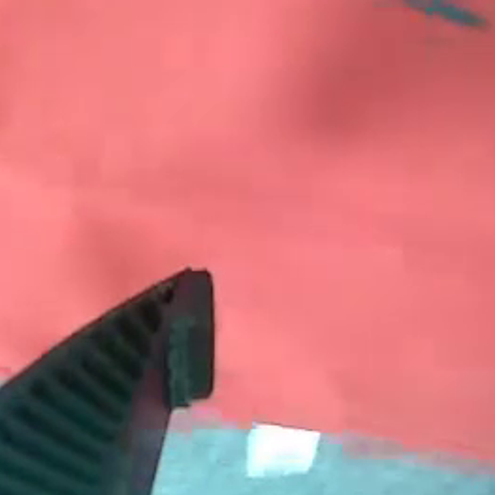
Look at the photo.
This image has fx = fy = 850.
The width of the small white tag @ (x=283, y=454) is 0.016 m.
